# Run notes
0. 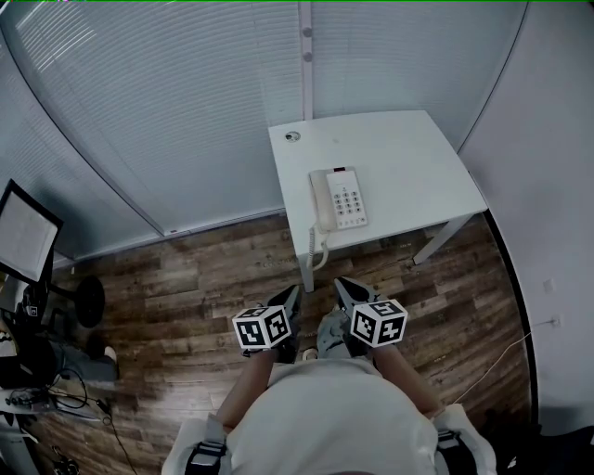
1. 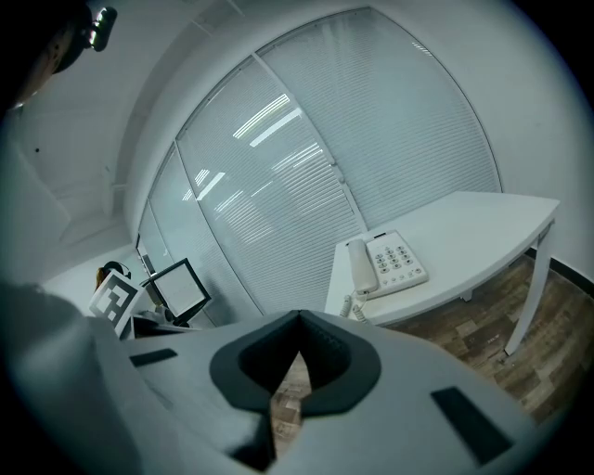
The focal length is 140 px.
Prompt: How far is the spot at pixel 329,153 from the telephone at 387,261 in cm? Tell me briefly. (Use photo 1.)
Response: Best guess: 65.4 centimetres.

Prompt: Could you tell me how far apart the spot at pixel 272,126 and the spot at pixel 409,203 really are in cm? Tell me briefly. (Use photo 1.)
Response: Approximately 93.8 centimetres.

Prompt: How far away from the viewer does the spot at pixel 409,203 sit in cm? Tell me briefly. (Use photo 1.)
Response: The camera is 64.6 centimetres from the spot at pixel 409,203.

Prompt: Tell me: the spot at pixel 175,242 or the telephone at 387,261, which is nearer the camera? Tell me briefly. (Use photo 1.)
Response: The telephone at 387,261 is nearer the lens.

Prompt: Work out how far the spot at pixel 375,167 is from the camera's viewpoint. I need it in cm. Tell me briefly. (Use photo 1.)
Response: That's 65.7 centimetres.

